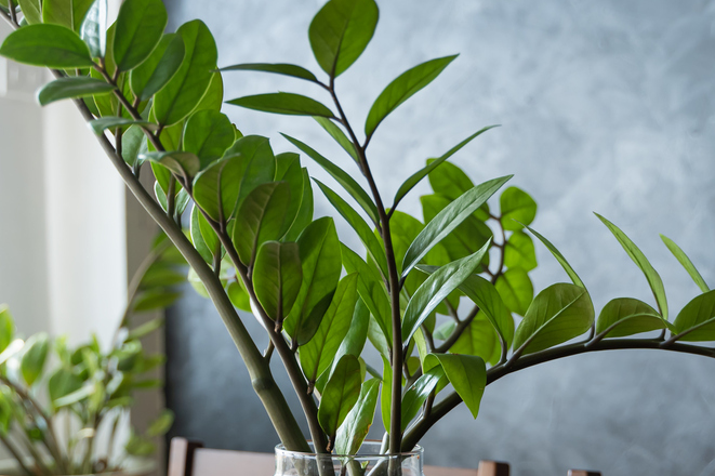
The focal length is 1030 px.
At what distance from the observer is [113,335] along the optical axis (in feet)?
8.24

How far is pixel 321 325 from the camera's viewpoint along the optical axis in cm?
84

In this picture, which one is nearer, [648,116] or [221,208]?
[221,208]

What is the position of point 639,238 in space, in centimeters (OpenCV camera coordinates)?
(56, 0, 211)

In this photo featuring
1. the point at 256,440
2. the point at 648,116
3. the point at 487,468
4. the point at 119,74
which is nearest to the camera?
the point at 119,74

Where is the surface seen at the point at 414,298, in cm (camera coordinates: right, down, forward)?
(4, 5, 78)

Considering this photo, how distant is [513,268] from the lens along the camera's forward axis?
0.99 meters

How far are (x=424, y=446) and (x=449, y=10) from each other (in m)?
0.98

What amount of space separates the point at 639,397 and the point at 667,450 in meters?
0.12

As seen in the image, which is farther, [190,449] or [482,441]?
[482,441]

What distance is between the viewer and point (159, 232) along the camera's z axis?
262 cm

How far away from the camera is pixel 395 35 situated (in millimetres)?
2387

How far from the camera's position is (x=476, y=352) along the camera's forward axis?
95 centimetres

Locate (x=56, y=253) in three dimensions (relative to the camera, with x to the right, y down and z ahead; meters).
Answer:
(-0.77, 0.04, 2.61)

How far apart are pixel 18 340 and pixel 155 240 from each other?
530mm

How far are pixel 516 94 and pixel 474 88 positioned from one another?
10cm

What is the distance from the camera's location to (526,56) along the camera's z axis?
2.24 metres

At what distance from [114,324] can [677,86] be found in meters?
1.41

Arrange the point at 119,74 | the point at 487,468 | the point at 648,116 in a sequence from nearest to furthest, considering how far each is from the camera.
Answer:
the point at 119,74, the point at 487,468, the point at 648,116

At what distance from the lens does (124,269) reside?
99.5 inches

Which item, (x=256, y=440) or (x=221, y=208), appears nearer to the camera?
(x=221, y=208)

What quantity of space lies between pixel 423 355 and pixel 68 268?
6.26 feet

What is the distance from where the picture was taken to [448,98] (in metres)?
2.32
